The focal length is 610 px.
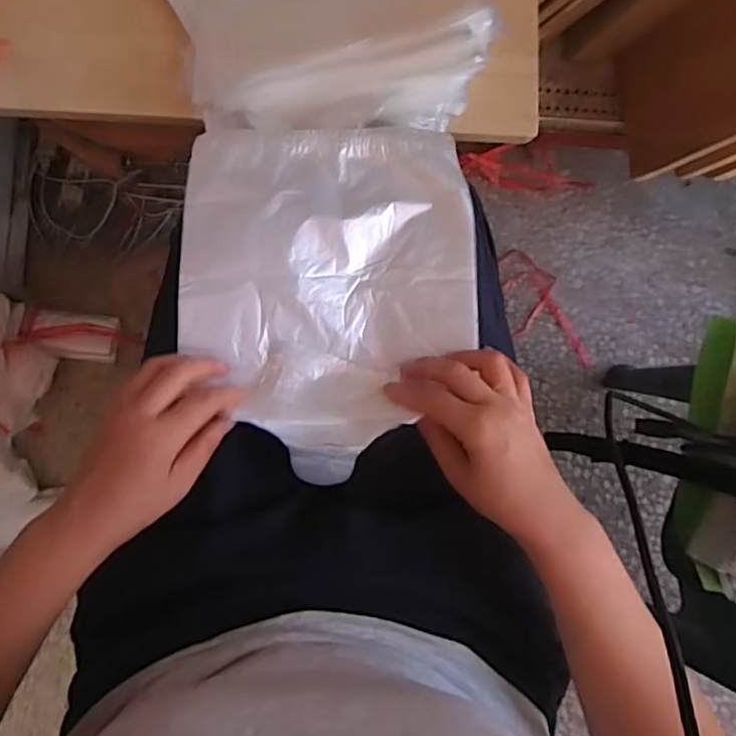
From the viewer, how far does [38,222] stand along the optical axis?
0.90m

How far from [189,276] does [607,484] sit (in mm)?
714

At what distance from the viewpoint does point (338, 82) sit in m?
0.49

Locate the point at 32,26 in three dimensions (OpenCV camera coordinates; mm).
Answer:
(-331, -337, 541)

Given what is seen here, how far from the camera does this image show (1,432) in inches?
33.94

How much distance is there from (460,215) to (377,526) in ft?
0.82

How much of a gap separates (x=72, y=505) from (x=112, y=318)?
1.929ft

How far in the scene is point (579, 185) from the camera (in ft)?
3.18

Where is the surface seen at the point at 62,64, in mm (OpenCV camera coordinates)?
(-300, -298, 545)

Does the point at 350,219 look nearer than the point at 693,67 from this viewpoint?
Yes

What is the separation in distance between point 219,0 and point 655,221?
0.76 metres

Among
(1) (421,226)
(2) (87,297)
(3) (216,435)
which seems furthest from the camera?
(2) (87,297)

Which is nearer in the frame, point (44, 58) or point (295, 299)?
point (295, 299)

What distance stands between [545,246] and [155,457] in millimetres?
740

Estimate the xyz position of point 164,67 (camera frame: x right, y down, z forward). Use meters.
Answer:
(-0.198, -0.293, 0.548)

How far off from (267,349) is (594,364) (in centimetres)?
63.7

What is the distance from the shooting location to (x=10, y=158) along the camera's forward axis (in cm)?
84.7

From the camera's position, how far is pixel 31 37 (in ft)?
1.78

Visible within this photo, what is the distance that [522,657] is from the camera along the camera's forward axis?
0.49 metres

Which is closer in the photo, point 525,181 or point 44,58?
point 44,58

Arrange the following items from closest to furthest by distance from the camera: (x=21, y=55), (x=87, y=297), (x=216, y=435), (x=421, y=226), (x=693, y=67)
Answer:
(x=216, y=435) < (x=421, y=226) < (x=21, y=55) < (x=693, y=67) < (x=87, y=297)

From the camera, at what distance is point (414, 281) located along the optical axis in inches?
18.82

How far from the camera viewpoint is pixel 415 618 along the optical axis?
19.09 inches
